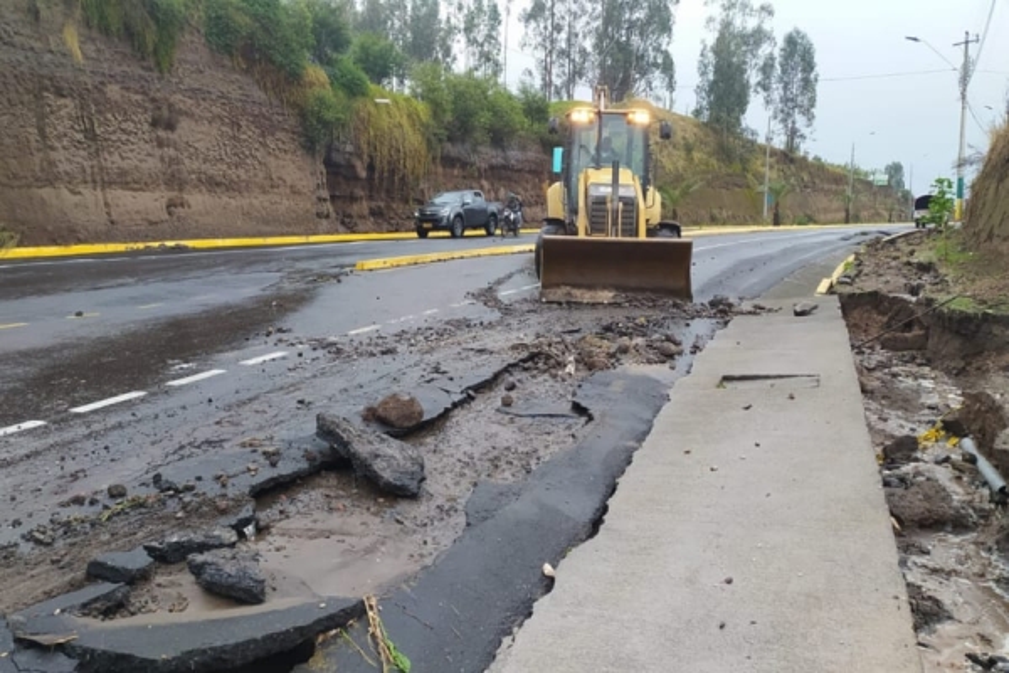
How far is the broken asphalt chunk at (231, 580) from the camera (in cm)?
338.3
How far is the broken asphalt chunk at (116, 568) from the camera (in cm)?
348.4
